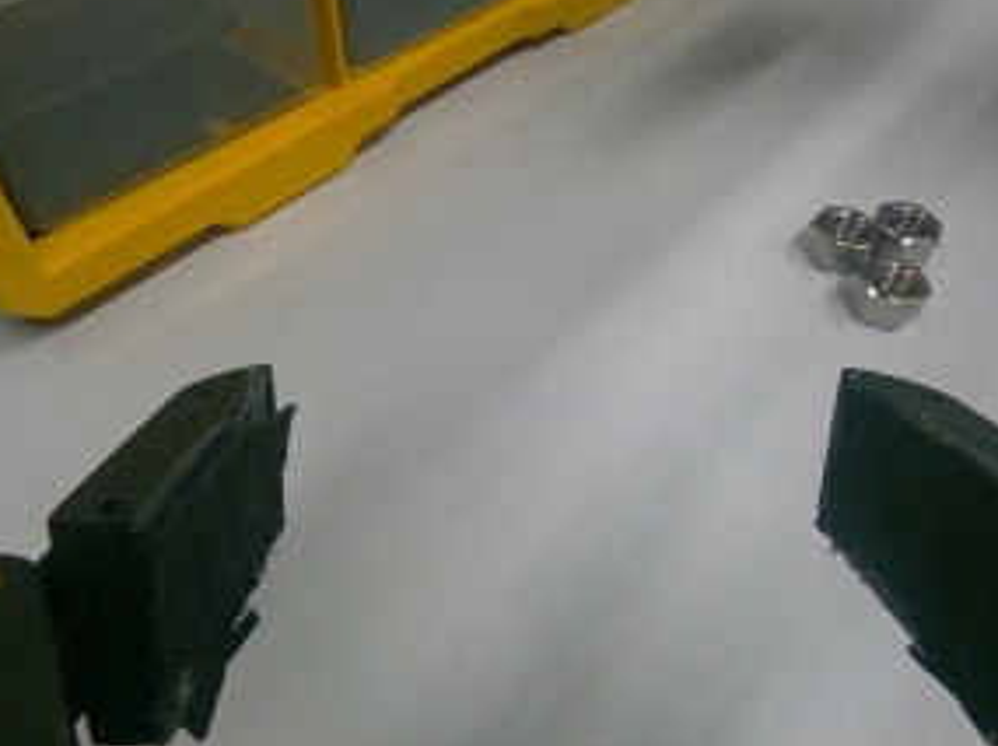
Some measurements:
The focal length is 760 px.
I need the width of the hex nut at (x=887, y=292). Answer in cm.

about 2.2 cm

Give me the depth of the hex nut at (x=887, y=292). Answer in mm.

about 240 mm

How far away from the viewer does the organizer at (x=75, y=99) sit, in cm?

about 20.9 cm

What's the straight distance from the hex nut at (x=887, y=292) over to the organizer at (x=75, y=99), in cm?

about 24.7 cm

